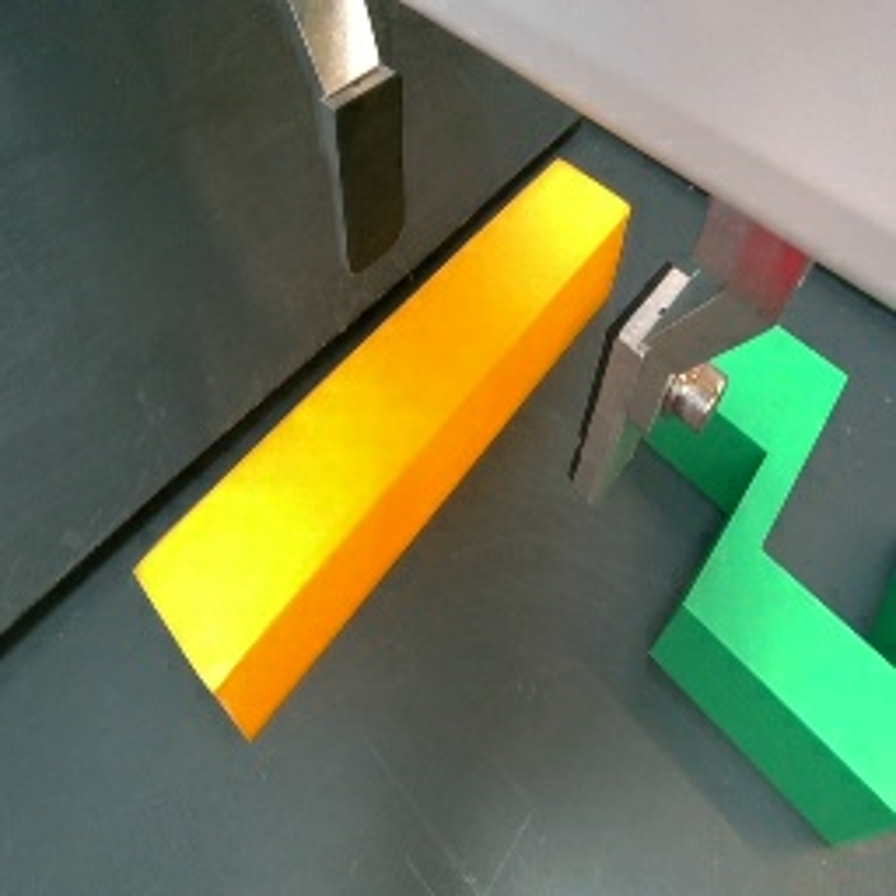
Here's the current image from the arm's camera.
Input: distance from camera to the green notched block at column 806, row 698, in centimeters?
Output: Roughly 14.1 centimeters
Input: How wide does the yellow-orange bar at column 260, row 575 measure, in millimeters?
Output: Roughly 52 millimeters
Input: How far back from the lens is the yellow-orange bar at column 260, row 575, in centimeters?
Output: Roughly 14.5 centimeters
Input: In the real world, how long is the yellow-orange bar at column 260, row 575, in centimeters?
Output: Roughly 19.5 centimeters
